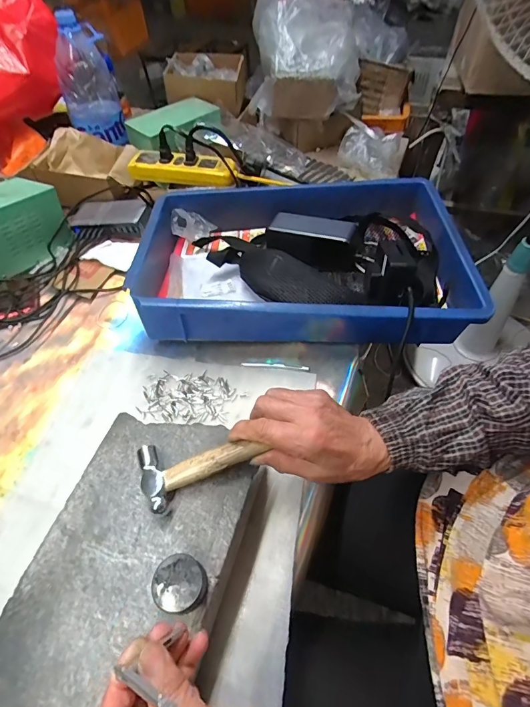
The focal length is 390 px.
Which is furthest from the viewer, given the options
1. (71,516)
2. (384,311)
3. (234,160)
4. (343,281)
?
(234,160)

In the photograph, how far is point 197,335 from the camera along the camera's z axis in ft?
1.611

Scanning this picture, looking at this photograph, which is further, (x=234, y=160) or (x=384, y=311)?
(x=234, y=160)

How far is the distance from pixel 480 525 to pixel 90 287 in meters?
0.578

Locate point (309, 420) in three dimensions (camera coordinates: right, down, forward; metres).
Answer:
(0.036, 0.055, 0.316)

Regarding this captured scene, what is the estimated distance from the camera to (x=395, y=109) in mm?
991

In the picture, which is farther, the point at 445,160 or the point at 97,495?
the point at 445,160

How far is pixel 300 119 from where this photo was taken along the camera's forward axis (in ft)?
2.656

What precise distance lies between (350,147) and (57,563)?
2.615 feet

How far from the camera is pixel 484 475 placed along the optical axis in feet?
1.262

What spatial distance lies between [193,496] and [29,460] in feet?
0.724

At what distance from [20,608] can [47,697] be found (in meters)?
0.064

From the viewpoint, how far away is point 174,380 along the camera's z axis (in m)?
0.483

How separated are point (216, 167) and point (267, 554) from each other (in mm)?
576

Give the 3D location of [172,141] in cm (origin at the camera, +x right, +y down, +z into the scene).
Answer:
(-17.0, -39.1, 71.1)

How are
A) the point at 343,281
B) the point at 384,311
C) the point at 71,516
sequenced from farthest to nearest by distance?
the point at 343,281 > the point at 384,311 > the point at 71,516

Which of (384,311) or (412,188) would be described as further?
(412,188)

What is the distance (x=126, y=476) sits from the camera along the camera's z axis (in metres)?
0.354

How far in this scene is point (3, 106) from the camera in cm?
66.8

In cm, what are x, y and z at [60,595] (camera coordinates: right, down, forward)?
(-16.0, 18.9, 30.1)

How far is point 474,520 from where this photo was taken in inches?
13.62

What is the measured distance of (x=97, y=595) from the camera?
300 millimetres

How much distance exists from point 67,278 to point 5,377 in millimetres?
175
